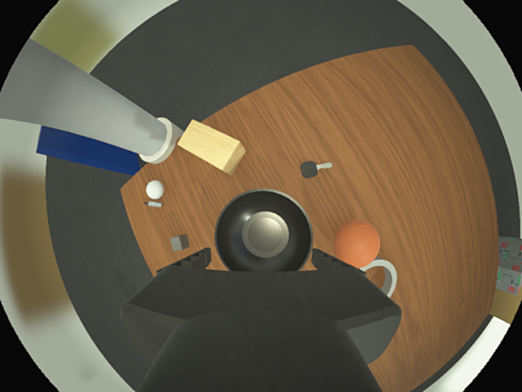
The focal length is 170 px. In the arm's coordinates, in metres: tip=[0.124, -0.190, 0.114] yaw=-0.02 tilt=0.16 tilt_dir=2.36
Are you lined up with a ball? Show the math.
Ball: at (356, 243)
Spot straight below the gripper: (268, 240)
Error right in the image ≈ 0.109 m
Error up in the image ≈ 0.005 m
Image right, in the arm's axes = (cos(yaw), sin(yaw)) = (cos(-0.02), sin(-0.02)) = (1.000, -0.020)
Image up, in the arm's axes = (-sin(yaw), cos(yaw)) = (0.020, 1.000)
Move = error right × image right + error up × image up = 0.109 × (1.000, -0.020) + 0.005 × (0.020, 1.000) = (0.109, 0.003) m
New position = tip + move = (0.124, -0.190) + (0.109, 0.003) = (0.233, -0.187) m
Length of the move = √(0.109² + 0.003²) = 0.109 m
Lined up (within 0.02 m)? 0.109 ≥ 0.02, so no
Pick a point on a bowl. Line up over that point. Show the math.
Bowl: at (263, 233)
Spot straight below the gripper: (268, 240)
Error right in the image ≈ -0.007 m
Error up in the image ≈ 0.010 m
Image right, in the arm's axes = (cos(yaw), sin(yaw)) = (cos(-0.02), sin(-0.02)) = (1.000, -0.020)
Image up, in the arm's axes = (-sin(yaw), cos(yaw)) = (0.020, 1.000)
Move = error right × image right + error up × image up = -0.007 × (1.000, -0.020) + 0.010 × (0.020, 1.000) = (-0.007, 0.010) m
New position = tip + move = (0.124, -0.190) + (-0.007, 0.010) = (0.117, -0.180) m
Length of the move = √((-0.007)² + 0.010²) = 0.012 m
Lined up before moving (within 0.02 m)? 0.012 < 0.02, so yes
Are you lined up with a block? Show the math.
Block: at (179, 242)
Spot straight below the gripper: (268, 240)
Error right in the image ≈ -0.135 m
Error up in the image ≈ -0.009 m
Image right, in the arm's axes = (cos(yaw), sin(yaw)) = (cos(-0.02), sin(-0.02)) = (1.000, -0.020)
Image up, in the arm's axes = (-sin(yaw), cos(yaw)) = (0.020, 1.000)
Move = error right × image right + error up × image up = -0.135 × (1.000, -0.020) + (-0.009) × (0.020, 1.000) = (-0.135, -0.006) m
New position = tip + move = (0.124, -0.190) + (-0.135, -0.006) = (-0.011, -0.196) m
Length of the move = √((-0.135)² + (-0.006)²) = 0.135 m
Lined up (within 0.02 m)? 0.135 ≥ 0.02, so no
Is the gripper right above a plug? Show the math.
Plug: at (154, 203)
Spot straight below the gripper: (268, 240)
Error right in the image ≈ -0.203 m
Error up in the image ≈ 0.050 m
Image right, in the arm's axes = (cos(yaw), sin(yaw)) = (cos(-0.02), sin(-0.02)) = (1.000, -0.020)
Image up, in the arm's axes = (-sin(yaw), cos(yaw)) = (0.020, 1.000)
Move = error right × image right + error up × image up = -0.203 × (1.000, -0.020) + 0.050 × (0.020, 1.000) = (-0.202, 0.054) m
New position = tip + move = (0.124, -0.190) + (-0.202, 0.054) = (-0.078, -0.136) m
Length of the move = √((-0.202)² + 0.054²) = 0.209 m
Lined up (within 0.02 m)? 0.209 ≥ 0.02, so no
